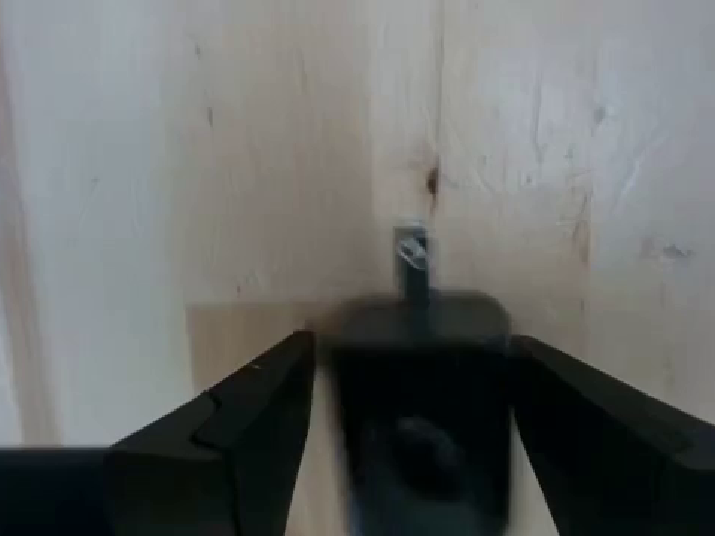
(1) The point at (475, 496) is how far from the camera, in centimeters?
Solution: 9.1 centimeters.
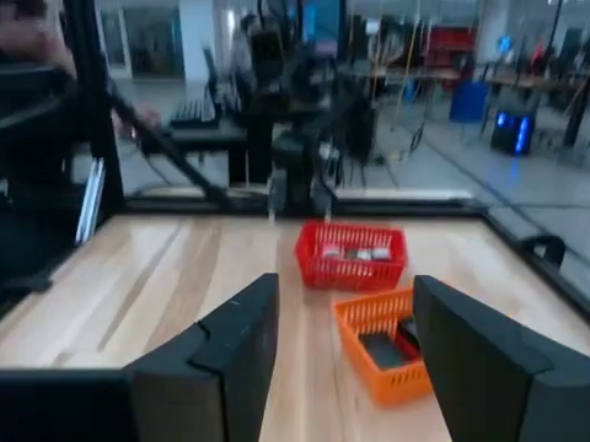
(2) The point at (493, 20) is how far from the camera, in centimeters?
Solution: 421.2 centimeters.
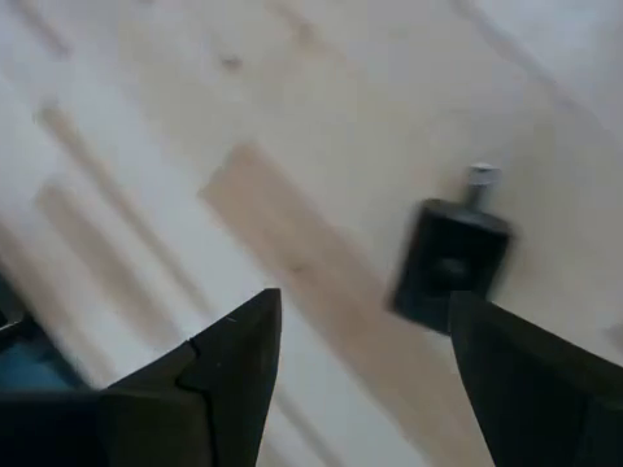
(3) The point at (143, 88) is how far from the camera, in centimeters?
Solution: 20.3 centimeters.
